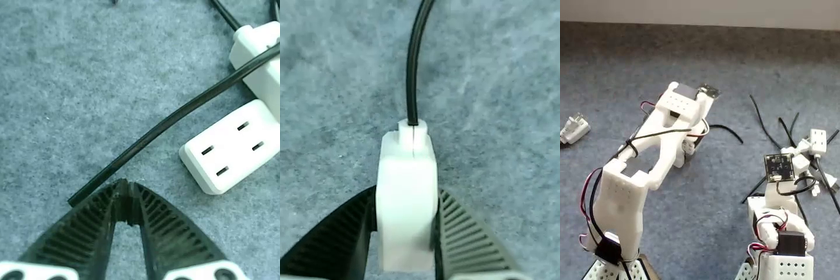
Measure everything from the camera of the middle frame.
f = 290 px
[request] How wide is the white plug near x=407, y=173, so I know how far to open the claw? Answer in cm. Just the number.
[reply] 2.2
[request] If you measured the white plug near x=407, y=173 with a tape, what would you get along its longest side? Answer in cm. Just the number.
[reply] 6.0
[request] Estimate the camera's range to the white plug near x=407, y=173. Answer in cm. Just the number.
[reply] 9.8
